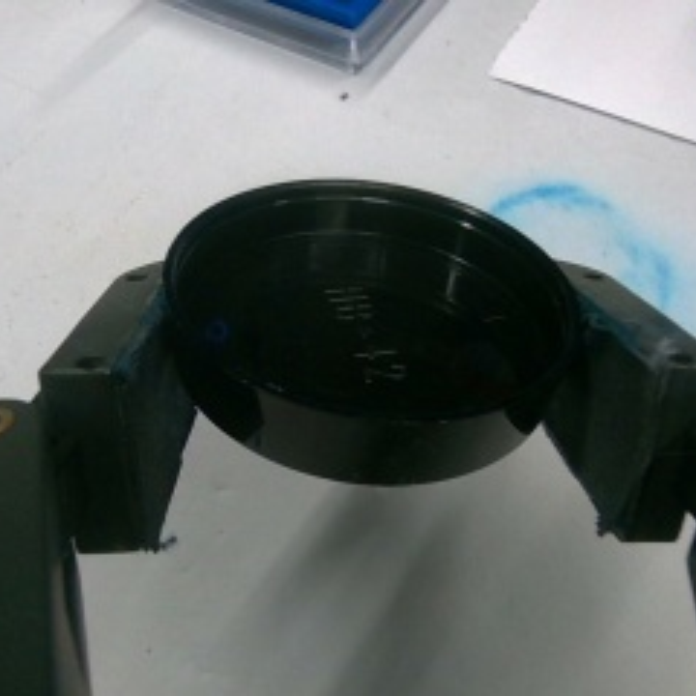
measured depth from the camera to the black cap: 8.5 cm
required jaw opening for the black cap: 5.0 cm
